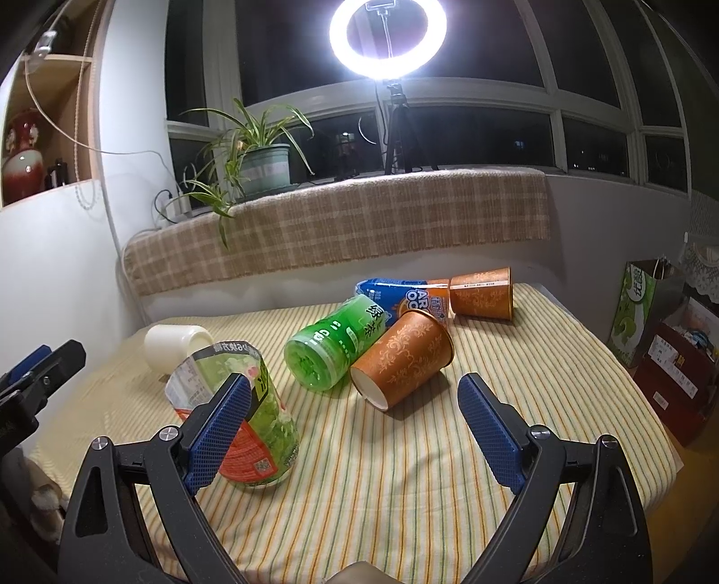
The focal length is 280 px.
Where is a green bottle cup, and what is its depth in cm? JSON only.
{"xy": [335, 346], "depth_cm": 26.4}
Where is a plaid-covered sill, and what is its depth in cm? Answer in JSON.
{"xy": [360, 225], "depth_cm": 44.7}
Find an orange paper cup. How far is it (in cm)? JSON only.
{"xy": [402, 360], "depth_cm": 22.8}
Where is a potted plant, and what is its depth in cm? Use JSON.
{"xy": [261, 164], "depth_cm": 52.1}
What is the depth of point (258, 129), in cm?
52.7
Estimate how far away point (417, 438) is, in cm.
20.7
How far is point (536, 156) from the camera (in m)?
0.996
